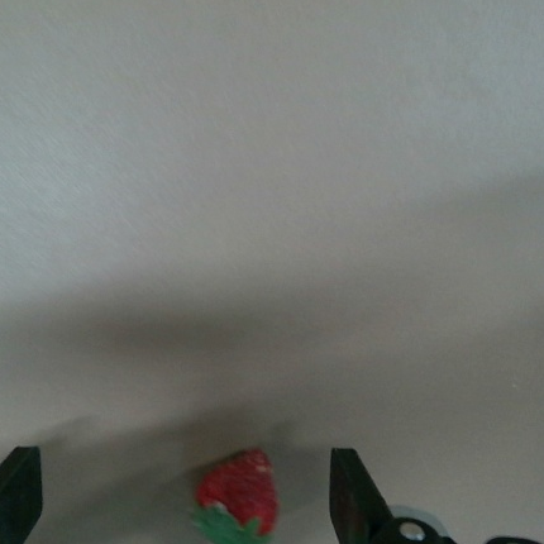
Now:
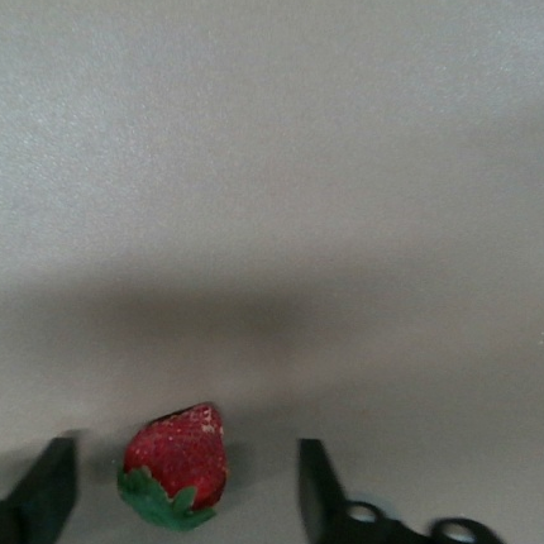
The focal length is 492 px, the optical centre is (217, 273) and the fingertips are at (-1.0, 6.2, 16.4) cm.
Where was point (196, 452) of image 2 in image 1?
[256, 489]
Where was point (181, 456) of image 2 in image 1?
[245, 493]
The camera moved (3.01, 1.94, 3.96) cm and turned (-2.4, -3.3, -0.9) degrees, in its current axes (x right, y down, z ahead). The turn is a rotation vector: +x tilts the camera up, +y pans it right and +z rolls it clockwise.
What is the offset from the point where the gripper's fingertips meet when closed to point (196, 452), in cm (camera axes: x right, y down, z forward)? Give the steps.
In image 1: (256, 489)
Lens distortion: small
Corrected for the turn = (256, 489) rotated by (2.4, 3.3, 0.9) degrees = (281, 467)
Shift in x = 281 - 196 = 85 px
Pixels from centre = 281 - 217 = 64 px
Depth = (focal length * move right - pixels from centre * move ahead) / shift = (492 * 3.01 - 64 * 3.96) / 85 = (1480.92 - 253.44) / 85 = 1227.48 / 85 = 14.4 cm
Right of the camera = (x - centre x) * depth / focal length = (196 - 217) * 14.4 / 492 = -0.6 cm
Down from the camera = (y - centre y) * depth / focal length = (452 - 273) * 14.4 / 492 = 5.2 cm
From the fingertips = (right, down, depth) - fingertips = (-0.6, 5.2, 14.4) - (-1.0, 6.2, 16.4) = (0.4, -1.0, -2.0) cm
Would closing now pinch that exact spot? maybe
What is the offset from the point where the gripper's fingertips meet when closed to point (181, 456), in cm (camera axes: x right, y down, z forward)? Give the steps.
In image 1: (245, 493)
Lens distortion: small
Corrected for the turn = (245, 493) rotated by (2.4, 3.3, 0.9) degrees = (270, 470)
Shift in x = 270 - 181 = 89 px
Pixels from centre = 270 - 217 = 53 px
Depth = (focal length * move right - pixels from centre * move ahead) / shift = (492 * 3.01 - 53 * 3.96) / 89 = (1480.92 - 209.88) / 89 = 1271.04 / 89 = 14.3 cm
Right of the camera = (x - centre x) * depth / focal length = (181 - 217) * 14.3 / 492 = -1.0 cm
Down from the camera = (y - centre y) * depth / focal length = (456 - 273) * 14.3 / 492 = 5.3 cm
From the fingertips = (right, down, depth) - fingertips = (-1.0, 5.3, 14.3) - (-1.0, 6.2, 16.4) = (0.0, -0.9, -2.1) cm
Would closing now pinch that exact spot? maybe
